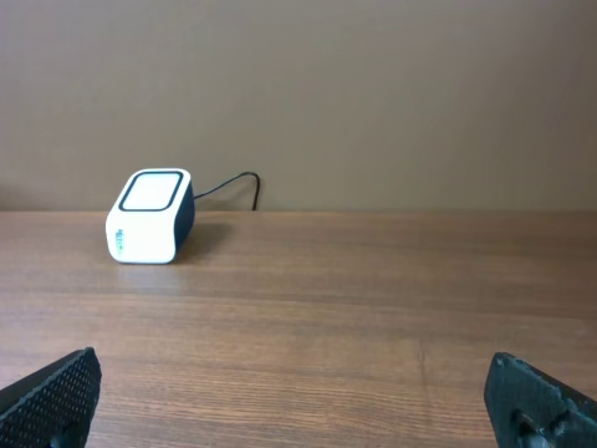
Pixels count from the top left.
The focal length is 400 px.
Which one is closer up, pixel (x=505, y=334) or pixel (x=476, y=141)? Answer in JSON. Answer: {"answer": "pixel (x=505, y=334)"}
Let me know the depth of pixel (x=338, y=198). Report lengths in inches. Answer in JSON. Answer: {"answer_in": 24.6}
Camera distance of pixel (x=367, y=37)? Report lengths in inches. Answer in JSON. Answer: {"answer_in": 20.5}
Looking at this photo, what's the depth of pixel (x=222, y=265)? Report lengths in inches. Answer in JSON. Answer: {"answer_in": 19.5}
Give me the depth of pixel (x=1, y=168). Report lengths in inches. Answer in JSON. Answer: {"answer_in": 26.0}
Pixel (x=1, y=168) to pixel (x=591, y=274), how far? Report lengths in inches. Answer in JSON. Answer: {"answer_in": 33.9}
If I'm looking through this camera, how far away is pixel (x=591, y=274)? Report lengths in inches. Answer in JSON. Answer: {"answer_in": 17.6}
